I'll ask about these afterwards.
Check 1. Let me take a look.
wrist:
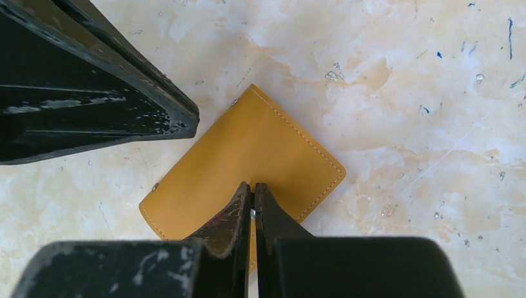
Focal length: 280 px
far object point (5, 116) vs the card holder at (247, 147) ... card holder at (247, 147)
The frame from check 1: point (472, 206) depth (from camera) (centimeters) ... 15.5
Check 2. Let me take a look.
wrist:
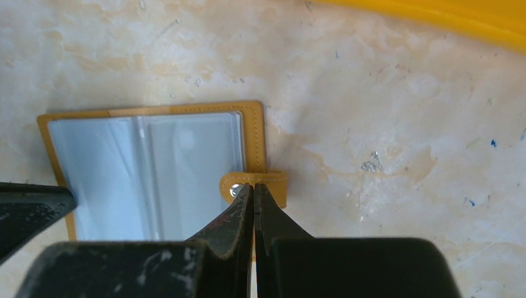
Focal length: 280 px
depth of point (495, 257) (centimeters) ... 15.7
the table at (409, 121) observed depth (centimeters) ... 15.2
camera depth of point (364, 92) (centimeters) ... 15.4
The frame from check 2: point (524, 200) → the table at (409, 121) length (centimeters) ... 7.4
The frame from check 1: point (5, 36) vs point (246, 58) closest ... point (5, 36)
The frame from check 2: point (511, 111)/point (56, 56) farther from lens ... point (56, 56)
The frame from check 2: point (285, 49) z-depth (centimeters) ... 15.7
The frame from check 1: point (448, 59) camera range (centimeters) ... 16.4
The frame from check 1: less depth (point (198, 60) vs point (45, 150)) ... point (45, 150)
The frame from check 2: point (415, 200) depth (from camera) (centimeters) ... 16.0
